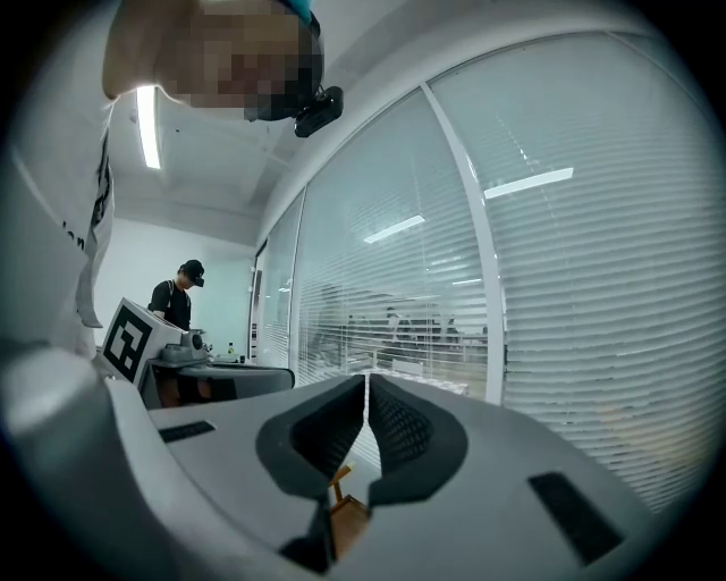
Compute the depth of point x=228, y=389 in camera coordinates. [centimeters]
11.1 cm

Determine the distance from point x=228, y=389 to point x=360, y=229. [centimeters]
66.8 cm

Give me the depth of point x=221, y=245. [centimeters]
222.8 cm

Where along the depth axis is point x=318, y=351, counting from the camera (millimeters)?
790 mm

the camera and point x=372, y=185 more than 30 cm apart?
yes

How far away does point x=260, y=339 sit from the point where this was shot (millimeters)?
1618 mm

